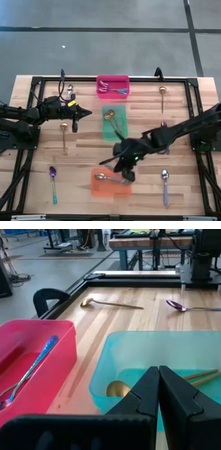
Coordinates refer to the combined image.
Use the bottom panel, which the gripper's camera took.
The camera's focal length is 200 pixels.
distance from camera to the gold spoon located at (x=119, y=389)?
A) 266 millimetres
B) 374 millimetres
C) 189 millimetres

A

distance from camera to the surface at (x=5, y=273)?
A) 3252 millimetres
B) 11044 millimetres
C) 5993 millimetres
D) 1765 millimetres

A

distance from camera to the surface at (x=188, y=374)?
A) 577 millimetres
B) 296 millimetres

B

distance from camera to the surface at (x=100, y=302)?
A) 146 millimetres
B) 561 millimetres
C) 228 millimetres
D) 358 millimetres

B

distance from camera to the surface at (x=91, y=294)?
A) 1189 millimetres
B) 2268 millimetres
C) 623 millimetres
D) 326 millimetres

C

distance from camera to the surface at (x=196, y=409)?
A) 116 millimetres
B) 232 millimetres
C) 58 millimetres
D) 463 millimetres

C

